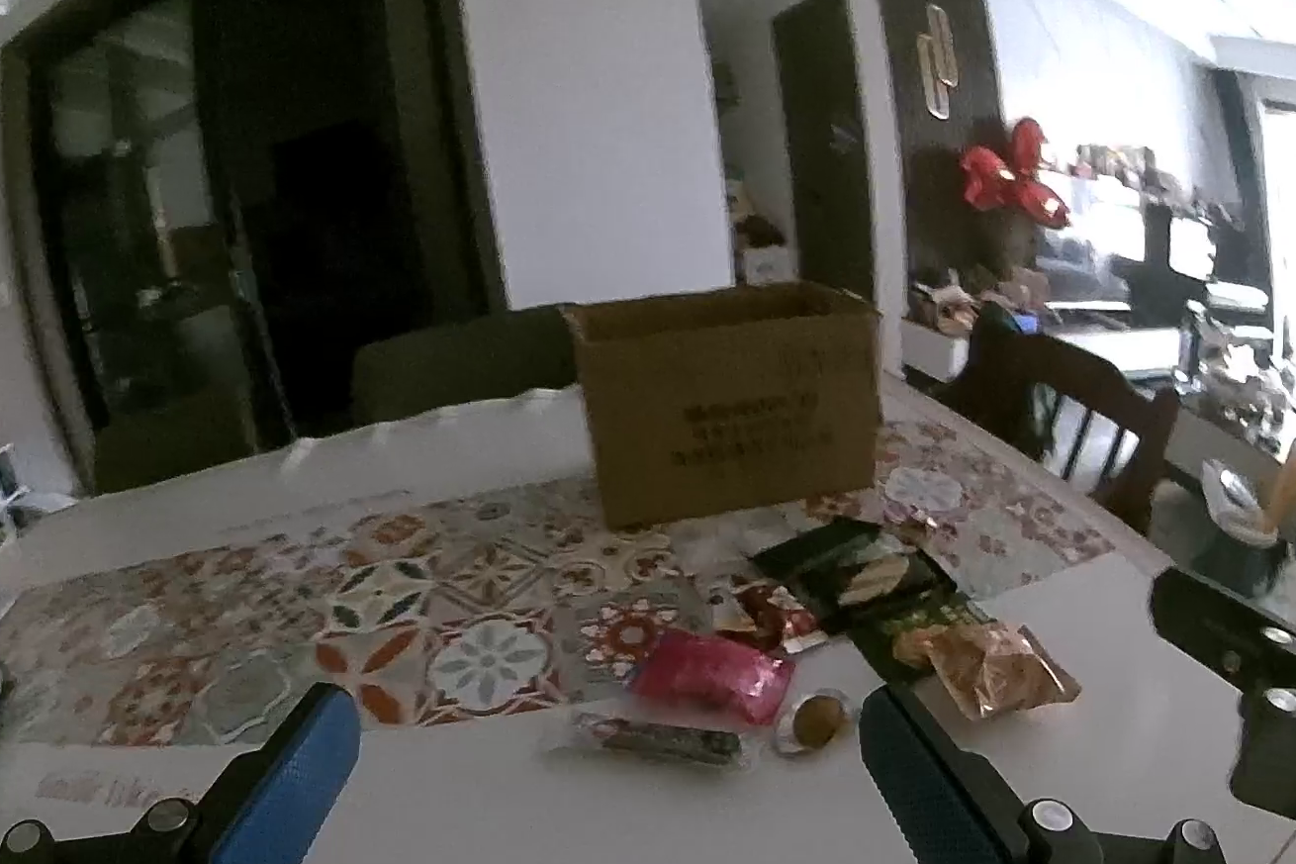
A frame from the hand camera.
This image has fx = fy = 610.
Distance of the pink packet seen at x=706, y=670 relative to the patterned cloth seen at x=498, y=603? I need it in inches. 6.8 in
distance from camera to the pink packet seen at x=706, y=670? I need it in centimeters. 30.2 cm
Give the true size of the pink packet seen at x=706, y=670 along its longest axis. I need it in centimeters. 7.7 cm
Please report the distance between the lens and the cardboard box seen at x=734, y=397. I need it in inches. 16.9 in
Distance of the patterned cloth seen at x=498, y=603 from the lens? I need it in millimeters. 417 mm
